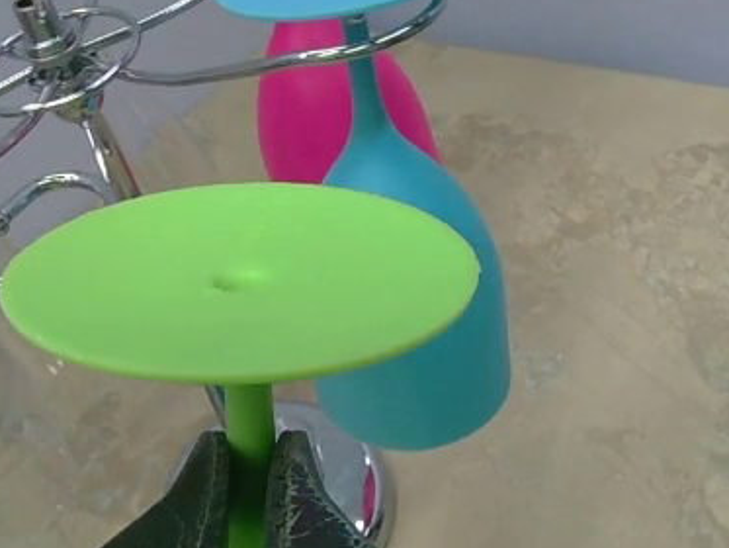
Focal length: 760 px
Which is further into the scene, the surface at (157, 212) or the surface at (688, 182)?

the surface at (688, 182)

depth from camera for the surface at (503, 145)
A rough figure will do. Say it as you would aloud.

twenty-seven inches

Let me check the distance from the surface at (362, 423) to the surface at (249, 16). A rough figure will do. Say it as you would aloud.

six inches

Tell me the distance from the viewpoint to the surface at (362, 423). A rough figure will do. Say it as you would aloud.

eleven inches

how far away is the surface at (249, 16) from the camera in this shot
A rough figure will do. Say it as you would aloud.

eight inches

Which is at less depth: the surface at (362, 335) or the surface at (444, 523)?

the surface at (362, 335)

